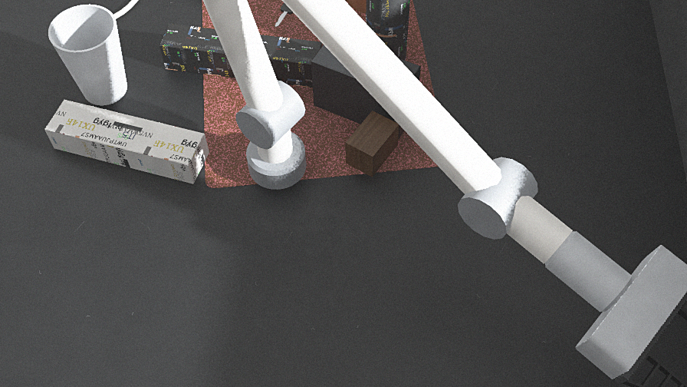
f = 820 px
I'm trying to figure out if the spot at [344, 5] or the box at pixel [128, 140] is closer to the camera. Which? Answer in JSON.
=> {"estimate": "spot at [344, 5]"}
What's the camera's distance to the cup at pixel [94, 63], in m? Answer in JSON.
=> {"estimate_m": 0.956}
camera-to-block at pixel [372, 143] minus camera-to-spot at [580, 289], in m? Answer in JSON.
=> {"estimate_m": 0.216}
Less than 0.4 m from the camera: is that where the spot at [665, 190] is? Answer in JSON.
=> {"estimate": false}
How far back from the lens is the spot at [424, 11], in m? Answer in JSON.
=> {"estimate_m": 1.116}
